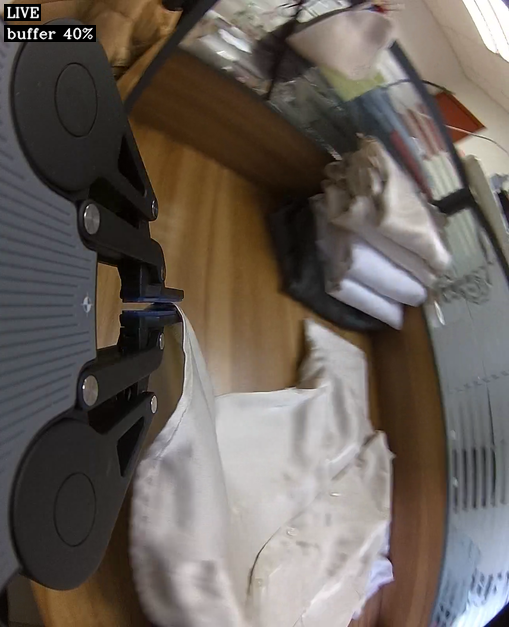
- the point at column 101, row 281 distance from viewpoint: 251 millimeters.
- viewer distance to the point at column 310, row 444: 339 millimeters.
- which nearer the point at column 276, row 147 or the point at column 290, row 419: The point at column 290, row 419.
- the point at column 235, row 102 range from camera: 337 millimeters.
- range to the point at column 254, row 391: 330 millimeters.
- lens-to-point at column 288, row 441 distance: 325 millimeters.
